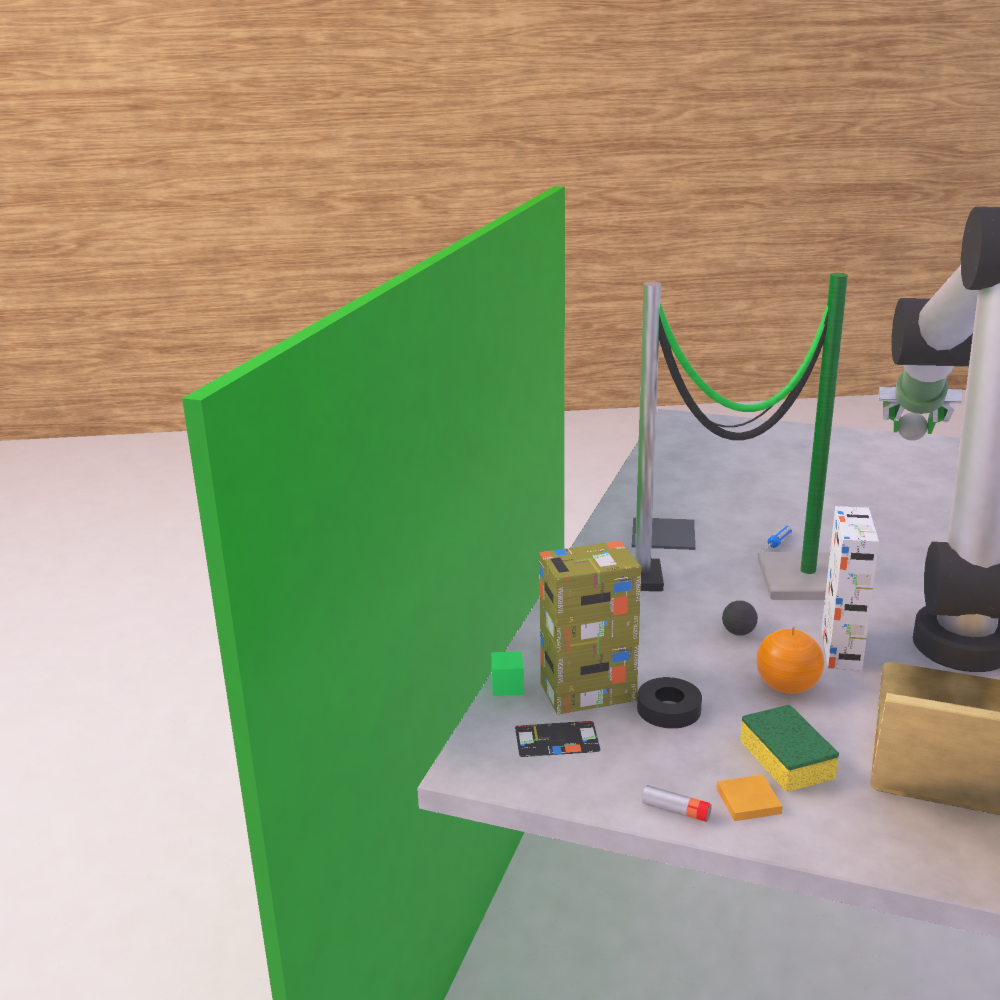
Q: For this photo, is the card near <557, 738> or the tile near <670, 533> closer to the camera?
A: The card.
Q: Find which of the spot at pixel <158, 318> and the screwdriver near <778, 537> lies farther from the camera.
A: The spot at pixel <158, 318>.
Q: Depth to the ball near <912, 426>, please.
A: About 1.67 m.
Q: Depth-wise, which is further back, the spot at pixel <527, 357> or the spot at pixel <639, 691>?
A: The spot at pixel <527, 357>.
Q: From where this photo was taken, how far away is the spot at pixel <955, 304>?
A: About 1.31 m.
